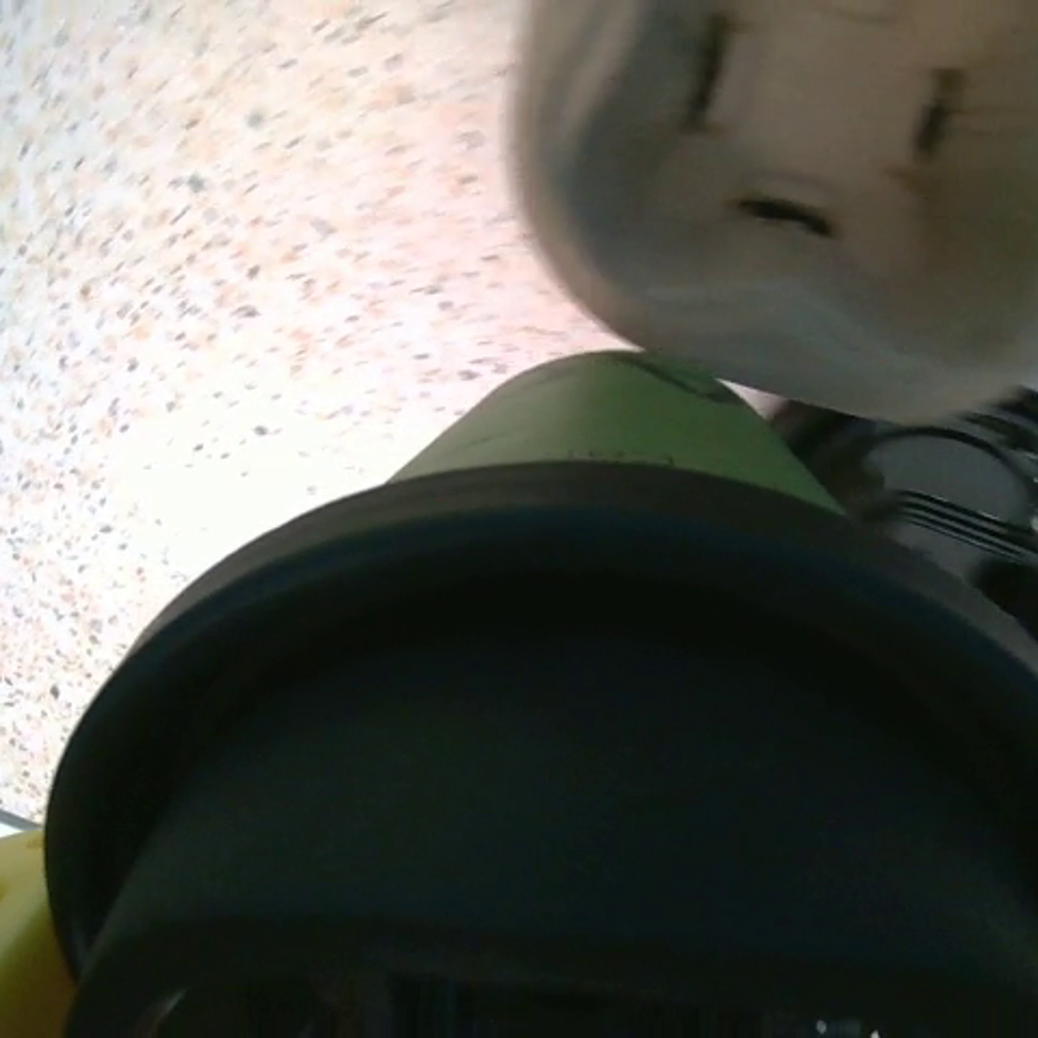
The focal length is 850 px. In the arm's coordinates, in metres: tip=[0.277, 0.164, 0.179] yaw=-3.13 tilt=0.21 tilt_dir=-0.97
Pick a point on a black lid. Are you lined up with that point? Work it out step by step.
Black lid: pixel (1010, 496)
Going straight down, the gripper lands at: (644, 481)
Offset right in the picture ≈ 0.087 m
Offset up in the picture ≈ 0.010 m
Picture right, in the arm's axes = (cos(yaw), sin(yaw)) = (cos(-3.13), sin(-3.13)) = (-1.000, -0.012)
Picture up, in the arm's axes = (-sin(yaw), cos(yaw)) = (0.012, -1.000)
Move = offset right × picture right + offset up × picture up = 0.087 × (-1.000, -0.012) + 0.010 × (0.012, -1.000) = (-0.087, -0.011) m
Goal = tip + move = (0.277, 0.164) + (-0.087, -0.011) = (0.190, 0.153) m
Distance to move = √((-0.087)² + (-0.011)²) = 0.088 m
Lined up (within 0.02 m)? 0.088 ≥ 0.02, so no
